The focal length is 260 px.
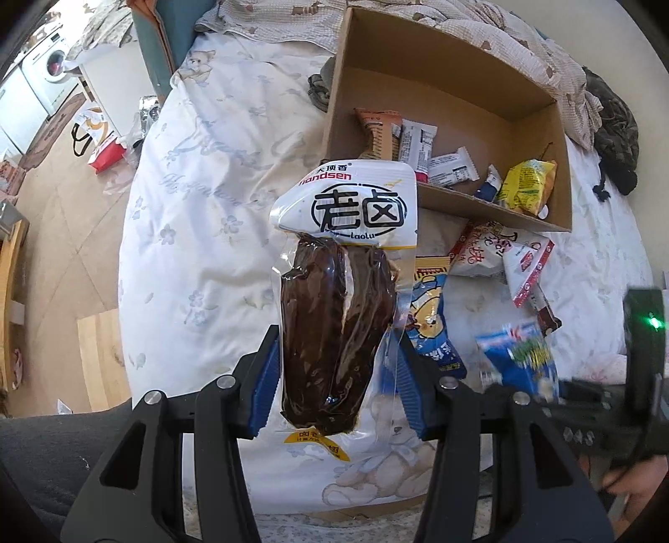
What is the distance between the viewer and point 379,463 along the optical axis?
17.2 centimetres

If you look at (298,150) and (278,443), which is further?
(298,150)

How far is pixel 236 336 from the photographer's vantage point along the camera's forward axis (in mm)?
195

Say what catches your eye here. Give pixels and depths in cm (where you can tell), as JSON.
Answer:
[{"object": "yellow bag", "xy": [529, 188], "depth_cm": 21.6}, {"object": "bed", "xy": [201, 234], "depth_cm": 21.3}, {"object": "open cardboard box", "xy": [560, 167]}]

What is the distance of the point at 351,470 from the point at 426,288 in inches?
6.70

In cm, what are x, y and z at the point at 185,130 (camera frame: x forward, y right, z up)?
(25.4, -19.2, 17.6)

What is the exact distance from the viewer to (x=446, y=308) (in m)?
0.232

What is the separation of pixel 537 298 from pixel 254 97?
17.53 inches

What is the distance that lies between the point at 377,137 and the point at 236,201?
0.500 feet

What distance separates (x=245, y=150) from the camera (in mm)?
255

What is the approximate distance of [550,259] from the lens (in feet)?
0.866

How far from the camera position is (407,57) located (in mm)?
215

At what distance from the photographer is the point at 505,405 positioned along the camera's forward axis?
0.203ft

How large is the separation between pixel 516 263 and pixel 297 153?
249mm

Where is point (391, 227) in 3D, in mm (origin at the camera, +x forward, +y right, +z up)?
(115, 25, 18)

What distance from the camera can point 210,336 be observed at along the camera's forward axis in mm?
191

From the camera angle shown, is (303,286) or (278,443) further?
(278,443)

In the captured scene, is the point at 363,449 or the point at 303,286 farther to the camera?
the point at 363,449
